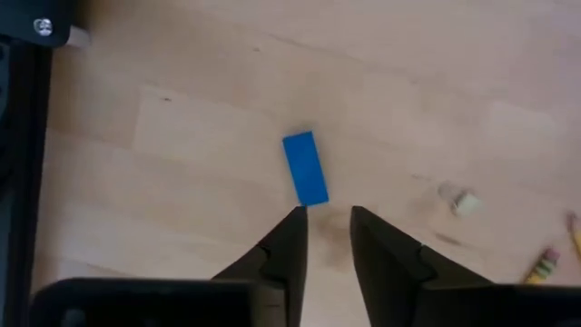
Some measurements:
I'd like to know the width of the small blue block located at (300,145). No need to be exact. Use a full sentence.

The physical width of the small blue block located at (300,145) comes out to 0.02 m.

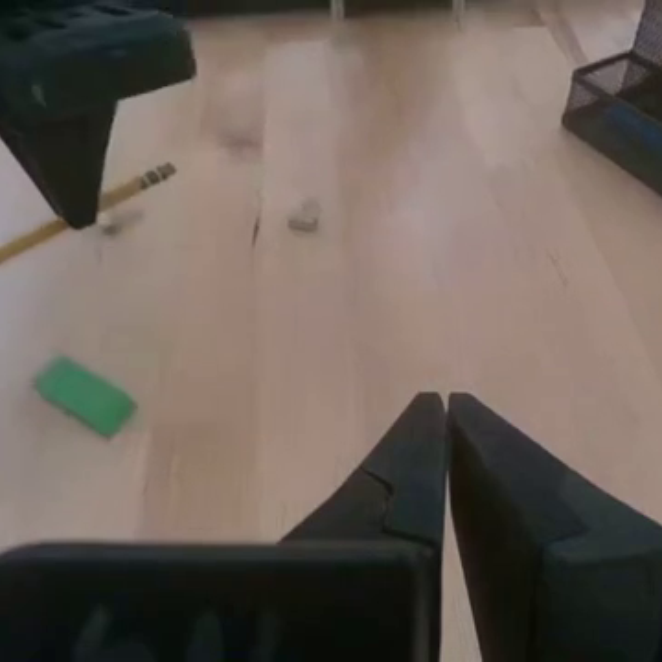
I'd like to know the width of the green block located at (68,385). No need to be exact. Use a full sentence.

The physical width of the green block located at (68,385) comes out to 0.02 m.

